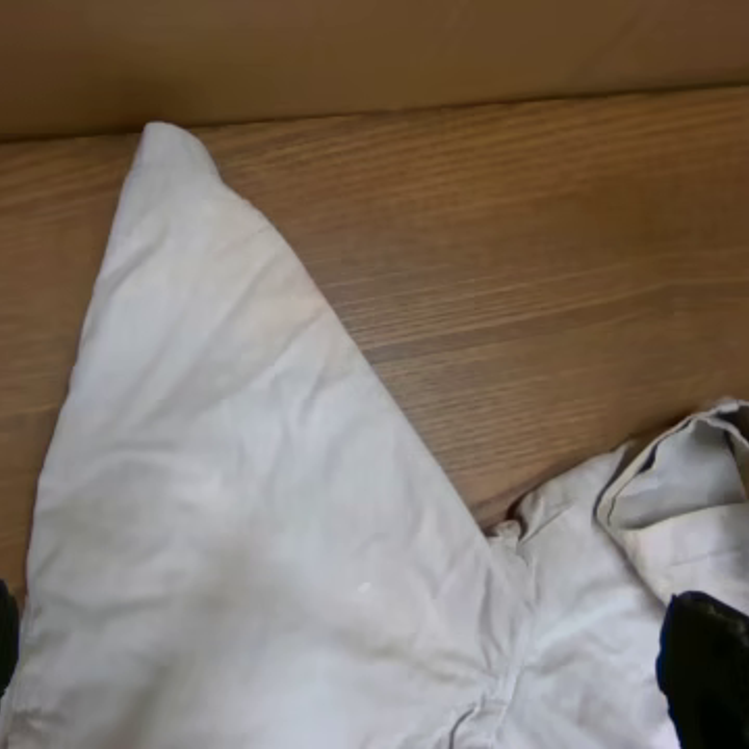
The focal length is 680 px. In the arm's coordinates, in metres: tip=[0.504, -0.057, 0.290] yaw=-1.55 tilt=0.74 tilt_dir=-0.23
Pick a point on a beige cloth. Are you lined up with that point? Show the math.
Beige cloth: pixel (279, 600)
Spot straight below the gripper: (221, 568)
Error right in the image ≈ 0.034 m
Error up in the image ≈ -0.017 m
Image right, in the arm's axes = (cos(yaw), sin(yaw)) = (cos(-1.55), sin(-1.55)) = (0.021, -1.000)
Image up, in the arm's axes = (-sin(yaw), cos(yaw)) = (1.000, 0.021)
Move = error right * image right + error up * image up = 0.034 * (0.021, -1.000) + (-0.017) * (1.000, 0.021) = (-0.016, -0.034) m
New position = tip + move = (0.504, -0.057) + (-0.016, -0.034) = (0.488, -0.091) m
Distance to move = sqrt((-0.016)^2 + (-0.034)^2) = 0.038 m
Lined up (within 0.02 m)? 0.038 >= 0.02, so no
